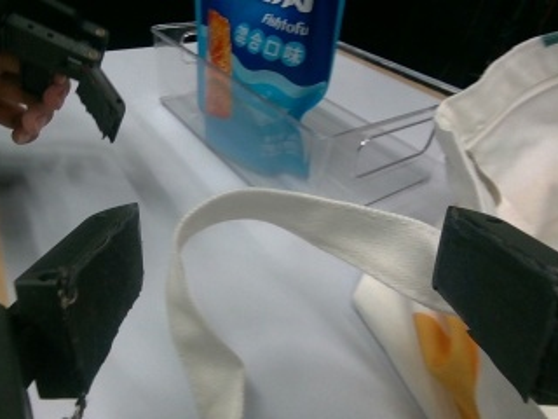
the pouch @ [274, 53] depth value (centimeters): 25
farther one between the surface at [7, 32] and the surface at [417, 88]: surface at [417, 88]
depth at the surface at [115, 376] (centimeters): 17
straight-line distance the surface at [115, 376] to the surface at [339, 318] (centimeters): 12
